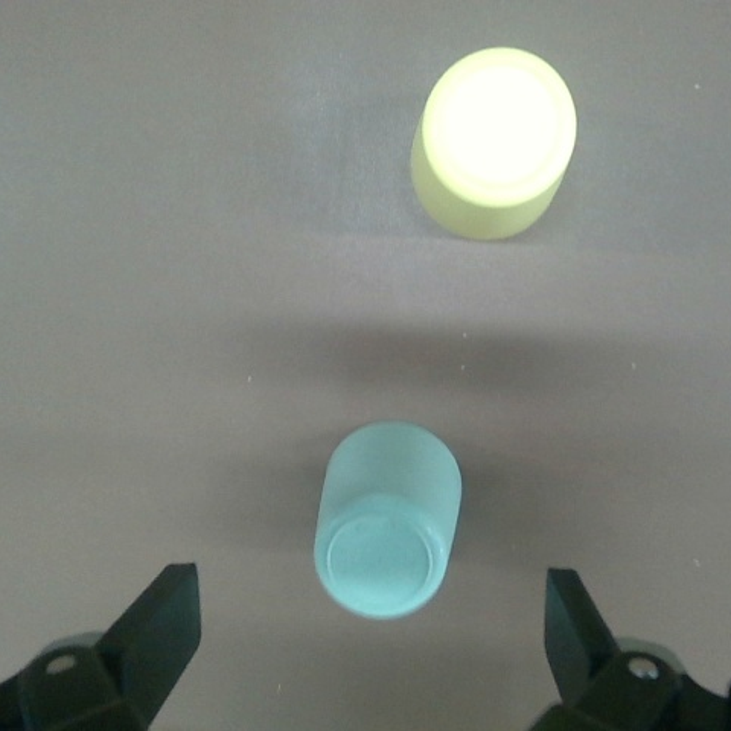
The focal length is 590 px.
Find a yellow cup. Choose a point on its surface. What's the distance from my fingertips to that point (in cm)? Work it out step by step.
Where the fingertips would meet: pixel (377, 582), depth ≈ 16.4 cm
Yellow cup: pixel (492, 140), depth ≈ 21.3 cm
Forward = object depth − fingertip depth = 21.3 − 16.4 = 4.9 cm
Right of the fingertips ≈ 3.8 cm
Down from the fingertips ≈ -14.2 cm
Distance = √(forward² + right² + down²) = √(4.9² + 3.8² + (-14.2)²) = 15.5 cm
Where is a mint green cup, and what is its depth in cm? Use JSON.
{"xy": [384, 526], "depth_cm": 23.9}
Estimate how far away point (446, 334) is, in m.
0.307
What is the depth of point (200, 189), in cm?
30.1
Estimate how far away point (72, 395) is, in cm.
32.4
